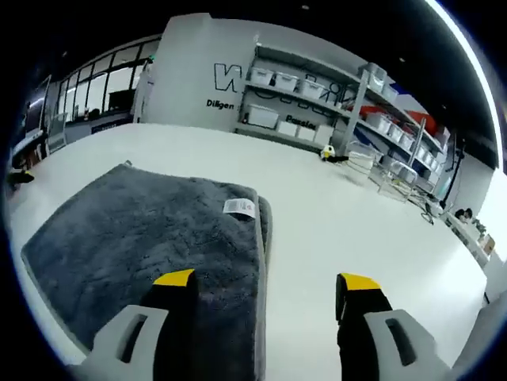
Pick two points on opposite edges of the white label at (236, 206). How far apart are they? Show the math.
Physical span ~ 4.7 cm
Edges: (224, 204), (254, 209)
Span in pixels = sqrt((254 - 224)**2 + (209 - 204)**2) = 30 px
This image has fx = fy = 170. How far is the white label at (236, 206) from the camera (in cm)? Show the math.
Depth = focal length * physical span / span in pixels = 170 * 4.7 / 30 = 26.6 cm
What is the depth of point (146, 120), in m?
2.133
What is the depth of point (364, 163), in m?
0.612
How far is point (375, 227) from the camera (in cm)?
35.5
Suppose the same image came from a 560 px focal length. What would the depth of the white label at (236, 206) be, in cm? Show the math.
Depth = focal length * physical span / span in pixels = 560 * 4.7 / 30 = 87.7 cm
